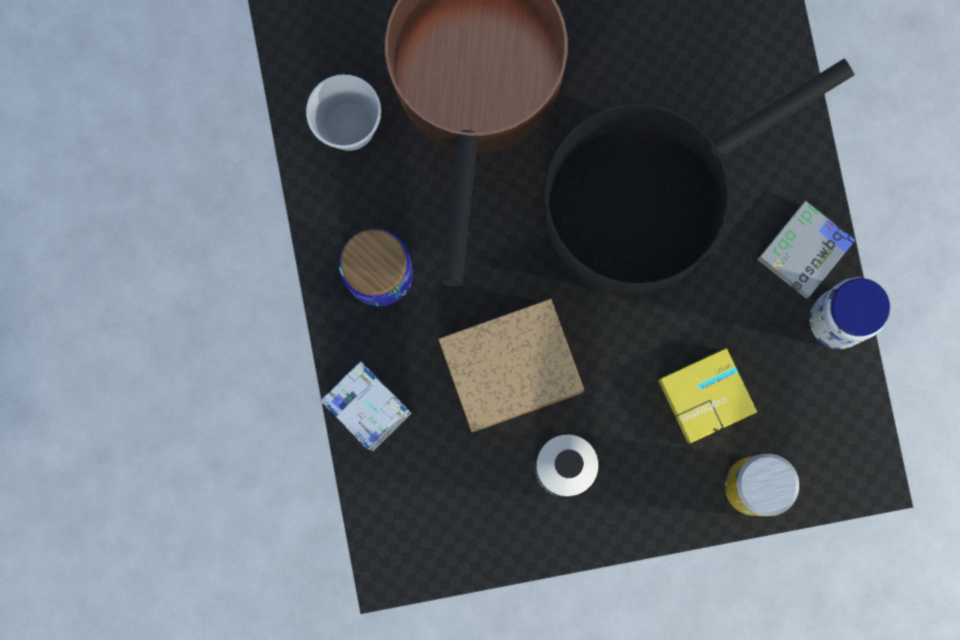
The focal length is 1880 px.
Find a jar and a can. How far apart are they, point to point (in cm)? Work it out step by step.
Jar: pixel (376, 267), depth ≈ 204.6 cm
Can: pixel (762, 485), depth ≈ 199.3 cm
Offset in the image plane ≈ 47.4 cm
Depth offset = 204.6 − 199.3 = 5.3 cm
Straight-line distance = √(offset in the image plane² + depth offset²) = √(47.4² + 5.3²) = 47.7 cm
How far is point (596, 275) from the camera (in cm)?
202.5
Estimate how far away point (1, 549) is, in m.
3.012
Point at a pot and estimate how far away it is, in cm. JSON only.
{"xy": [474, 84], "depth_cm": 216.2}
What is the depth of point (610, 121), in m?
2.097
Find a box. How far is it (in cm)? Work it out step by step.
Pixel: (511, 365)
Edges: (455, 385), (567, 345)
Size in the image = √((567 − 455)² + (385 − 345)²) = 119 px
True size ≈ 13.2 cm
Distance from the camera = focal length × true size / size in the image = 1880 × 13.2 / 119 = 208.5 cm
